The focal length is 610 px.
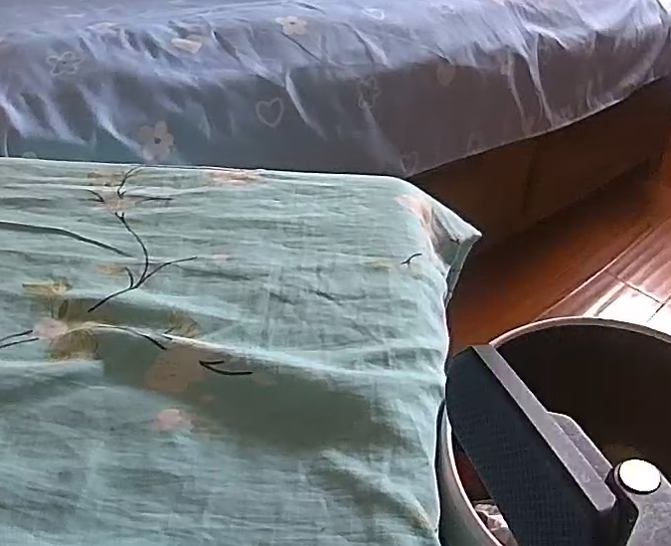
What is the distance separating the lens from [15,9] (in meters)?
1.046

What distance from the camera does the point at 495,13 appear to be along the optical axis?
98.1cm

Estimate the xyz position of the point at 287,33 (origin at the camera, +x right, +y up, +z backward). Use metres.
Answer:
(-0.055, 0.307, -0.750)

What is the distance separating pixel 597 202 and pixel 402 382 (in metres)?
1.394

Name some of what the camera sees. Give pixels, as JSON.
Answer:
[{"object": "round bin", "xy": [612, 442]}]

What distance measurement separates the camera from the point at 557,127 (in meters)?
1.121

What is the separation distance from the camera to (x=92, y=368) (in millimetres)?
290

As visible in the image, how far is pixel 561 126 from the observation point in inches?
45.48

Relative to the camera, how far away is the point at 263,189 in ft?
1.512

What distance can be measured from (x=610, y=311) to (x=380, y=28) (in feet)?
2.363

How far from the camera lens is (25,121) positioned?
554mm

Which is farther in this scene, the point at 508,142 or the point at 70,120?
the point at 508,142

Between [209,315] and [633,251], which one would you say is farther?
[633,251]

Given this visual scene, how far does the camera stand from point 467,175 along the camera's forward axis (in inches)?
40.67

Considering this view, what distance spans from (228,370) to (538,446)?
0.217 m

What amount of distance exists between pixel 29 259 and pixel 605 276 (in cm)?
116.8

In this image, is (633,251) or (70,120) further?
(633,251)

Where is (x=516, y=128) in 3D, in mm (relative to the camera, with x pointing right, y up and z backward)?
(326, 237, -1029)
